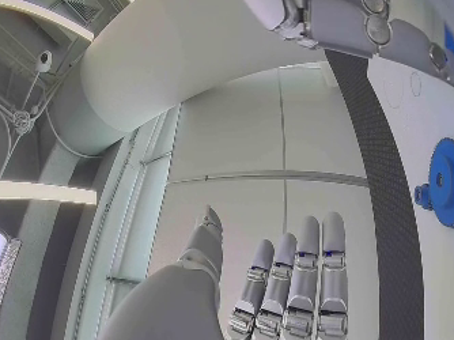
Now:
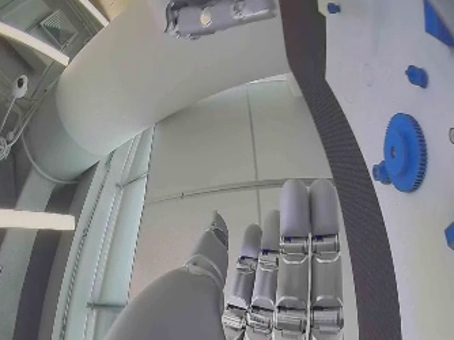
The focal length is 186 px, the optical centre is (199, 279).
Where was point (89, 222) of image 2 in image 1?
[111, 197]
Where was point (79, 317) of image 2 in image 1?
[98, 289]
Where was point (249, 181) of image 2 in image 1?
[276, 170]
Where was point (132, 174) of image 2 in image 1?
[156, 152]
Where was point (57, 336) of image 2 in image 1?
[76, 305]
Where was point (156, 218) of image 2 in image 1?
[179, 199]
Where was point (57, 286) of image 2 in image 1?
[78, 258]
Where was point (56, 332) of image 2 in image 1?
[75, 302]
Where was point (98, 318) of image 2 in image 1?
[116, 292]
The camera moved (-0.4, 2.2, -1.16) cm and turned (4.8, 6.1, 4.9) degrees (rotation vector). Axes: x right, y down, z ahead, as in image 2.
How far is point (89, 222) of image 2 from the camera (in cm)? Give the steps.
In image 1: (111, 197)
Lens distortion: too large to triangulate
Depth ≈ 166.4 cm
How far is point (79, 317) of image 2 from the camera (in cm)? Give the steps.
In image 1: (98, 289)
Lens distortion: too large to triangulate
Depth ≈ 159.9 cm
